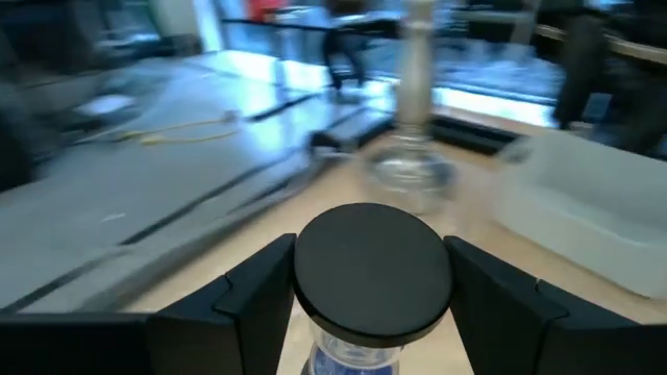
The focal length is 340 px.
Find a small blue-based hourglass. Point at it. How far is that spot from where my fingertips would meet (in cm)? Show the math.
Where the fingertips would meet: at (367, 249), depth ≈ 11.0 cm
Small blue-based hourglass: at (371, 276), depth ≈ 9.2 cm
Forward = object depth − fingertip depth = 9.2 − 11.0 = -1.8 cm
Right of the fingertips ≈ -0.1 cm
Down from the fingertips ≈ 0.4 cm
Straight-line distance = √(forward² + right² + down²) = √((-1.8)² + (-0.1)² + 0.4²) = 1.8 cm
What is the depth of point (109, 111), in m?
2.895
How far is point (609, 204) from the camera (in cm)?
42.1
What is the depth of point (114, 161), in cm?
233.4
